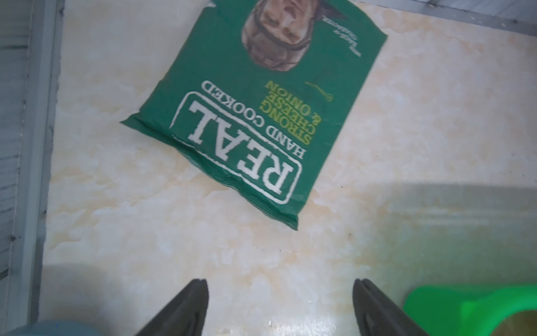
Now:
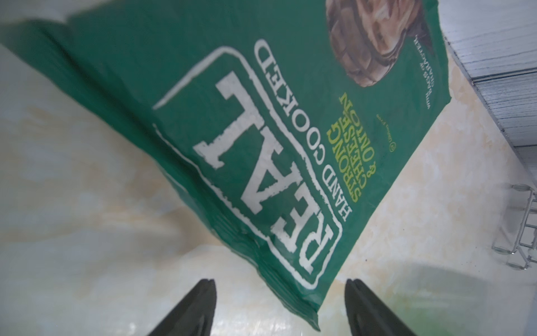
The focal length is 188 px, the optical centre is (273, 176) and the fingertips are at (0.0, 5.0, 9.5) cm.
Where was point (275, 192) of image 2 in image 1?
[232, 147]
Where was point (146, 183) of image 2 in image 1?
[180, 165]
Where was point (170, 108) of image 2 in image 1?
[175, 125]
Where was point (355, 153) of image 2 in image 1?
[292, 112]
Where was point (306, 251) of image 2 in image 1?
[268, 178]
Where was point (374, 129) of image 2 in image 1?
[304, 92]
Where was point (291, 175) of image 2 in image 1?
[239, 136]
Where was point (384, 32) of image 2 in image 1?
[294, 29]
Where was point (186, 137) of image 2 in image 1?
[184, 135]
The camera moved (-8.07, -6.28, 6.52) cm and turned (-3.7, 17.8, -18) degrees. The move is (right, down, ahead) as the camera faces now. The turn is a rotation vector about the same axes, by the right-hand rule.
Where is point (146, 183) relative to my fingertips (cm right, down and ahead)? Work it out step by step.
Same point in image 1: (180, 165)
Lens distortion: small
Without the rotation = (180, 165) rotated by (3.7, -17.8, 18) degrees = (103, 102)
Shift in y = 102 - 183 = -81 px
Pixels from centre = 102 - 176 = -74 px
Depth = (focal length * move down - pixels from centre * move ahead) / shift = (188 * (-6.28) - (-74) * 6.52) / (-81) = (-1180.64 - (-482.48)) / (-81) = -698.16 / (-81) = 8.6 cm
Right of the camera = (x - centre x) * depth / focal length = (146 - 273) * 8.6 / 188 = -5.8 cm
Down from the camera = (y - centre y) * depth / focal length = (183 - 176) * 8.6 / 188 = 0.3 cm
From the fingertips = (right, down, depth) - fingertips = (-5.8, 0.3, 8.6) - (0.0, 5.0, 9.5) = (-5.8, -4.7, -0.9) cm
Would closing now pinch that exact spot? no
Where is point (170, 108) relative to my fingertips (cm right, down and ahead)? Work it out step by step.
Same point in image 1: (175, 125)
Lens distortion: small, but non-square pixels can throw off triangulation
Estimated depth: about 8.2 cm
Right of the camera: about -4.5 cm
Down from the camera: about -2.8 cm
From the fingertips = (right, down, depth) - fingertips = (-4.5, -2.8, 8.2) - (0.0, 5.0, 9.5) = (-4.5, -7.8, -1.3) cm
Would closing now pinch that exact spot? no
